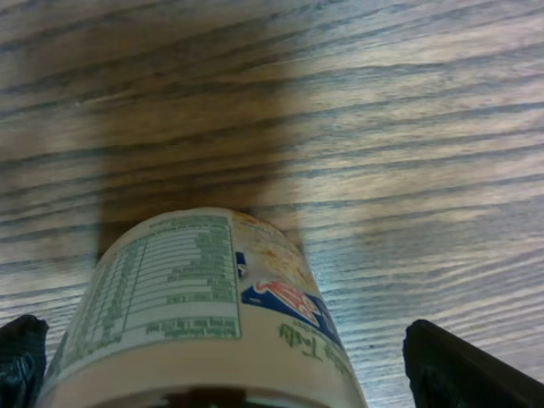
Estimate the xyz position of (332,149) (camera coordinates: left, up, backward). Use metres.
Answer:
(-0.016, 0.015, -0.101)

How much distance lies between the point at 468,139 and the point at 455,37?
0.092 ft

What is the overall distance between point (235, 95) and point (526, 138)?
0.083 meters

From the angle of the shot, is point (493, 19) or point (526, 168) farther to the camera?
point (526, 168)

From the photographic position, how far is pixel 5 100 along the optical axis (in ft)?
0.265

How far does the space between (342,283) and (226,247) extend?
53 mm

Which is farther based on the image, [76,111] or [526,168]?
[526,168]

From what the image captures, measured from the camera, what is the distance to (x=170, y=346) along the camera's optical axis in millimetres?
59

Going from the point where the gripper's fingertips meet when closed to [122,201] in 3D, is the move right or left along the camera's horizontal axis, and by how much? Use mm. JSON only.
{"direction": "left", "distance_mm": 31}

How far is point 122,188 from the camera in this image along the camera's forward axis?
0.095 m

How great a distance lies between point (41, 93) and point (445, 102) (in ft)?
0.334

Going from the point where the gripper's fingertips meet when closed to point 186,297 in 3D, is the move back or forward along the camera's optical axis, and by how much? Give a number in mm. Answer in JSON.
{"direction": "back", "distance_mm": 26}

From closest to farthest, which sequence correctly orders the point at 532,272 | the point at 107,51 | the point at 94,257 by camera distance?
the point at 107,51 < the point at 94,257 < the point at 532,272

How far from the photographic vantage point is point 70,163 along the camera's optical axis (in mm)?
90

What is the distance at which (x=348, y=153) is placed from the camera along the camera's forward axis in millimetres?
102

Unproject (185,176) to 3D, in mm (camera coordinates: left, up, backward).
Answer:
(23, 7, -97)

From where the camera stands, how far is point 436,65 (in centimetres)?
9.6

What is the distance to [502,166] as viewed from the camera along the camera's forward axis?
0.112 meters

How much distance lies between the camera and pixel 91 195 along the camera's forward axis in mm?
95

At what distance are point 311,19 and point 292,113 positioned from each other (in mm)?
22

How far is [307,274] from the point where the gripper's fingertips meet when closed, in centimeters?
2.5

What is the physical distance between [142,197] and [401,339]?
0.343ft

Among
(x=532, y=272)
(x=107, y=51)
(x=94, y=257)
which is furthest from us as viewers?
(x=532, y=272)

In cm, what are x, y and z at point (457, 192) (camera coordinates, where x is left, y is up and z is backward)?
(-5.4, 0.4, -11.4)

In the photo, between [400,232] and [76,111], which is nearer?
[76,111]

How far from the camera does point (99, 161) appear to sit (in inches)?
3.59

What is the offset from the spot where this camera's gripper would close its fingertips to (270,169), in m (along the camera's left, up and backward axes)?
(-0.009, 0.044, -0.006)
